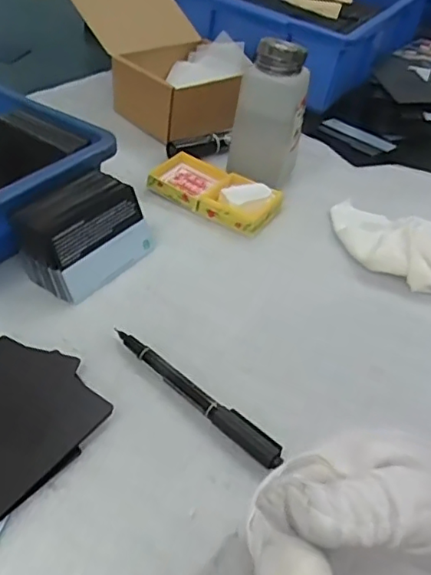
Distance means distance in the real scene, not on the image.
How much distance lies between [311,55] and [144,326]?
401 mm

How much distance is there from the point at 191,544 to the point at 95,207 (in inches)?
8.95

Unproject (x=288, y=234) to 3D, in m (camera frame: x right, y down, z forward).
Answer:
(0.060, -0.044, 0.484)

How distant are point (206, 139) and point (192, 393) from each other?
0.299 metres

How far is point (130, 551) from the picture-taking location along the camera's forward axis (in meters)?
0.287

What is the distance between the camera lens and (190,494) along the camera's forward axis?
1.022ft

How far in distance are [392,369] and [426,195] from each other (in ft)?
0.816

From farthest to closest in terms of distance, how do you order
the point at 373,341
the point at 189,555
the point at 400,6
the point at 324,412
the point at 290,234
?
the point at 400,6 > the point at 290,234 > the point at 373,341 > the point at 324,412 > the point at 189,555

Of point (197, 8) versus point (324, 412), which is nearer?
point (324, 412)

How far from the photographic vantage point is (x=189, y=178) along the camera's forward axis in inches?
20.63

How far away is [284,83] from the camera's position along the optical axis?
0.475 meters

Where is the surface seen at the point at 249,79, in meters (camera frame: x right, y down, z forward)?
(0.028, -0.172, 0.476)

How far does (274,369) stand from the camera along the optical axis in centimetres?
39.0

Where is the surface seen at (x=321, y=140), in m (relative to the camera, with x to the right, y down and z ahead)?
(0.113, -0.157, 0.621)

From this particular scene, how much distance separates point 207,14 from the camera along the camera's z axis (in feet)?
2.153

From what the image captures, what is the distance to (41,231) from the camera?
1.248ft

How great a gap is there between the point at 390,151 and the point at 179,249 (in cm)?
30.7

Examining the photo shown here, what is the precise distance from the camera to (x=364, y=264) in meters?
0.459

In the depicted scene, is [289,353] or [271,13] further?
[271,13]

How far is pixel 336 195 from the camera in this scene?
1.809ft

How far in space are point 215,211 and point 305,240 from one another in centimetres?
7.8

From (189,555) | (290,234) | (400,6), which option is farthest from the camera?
(400,6)

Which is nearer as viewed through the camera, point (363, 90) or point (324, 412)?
point (324, 412)
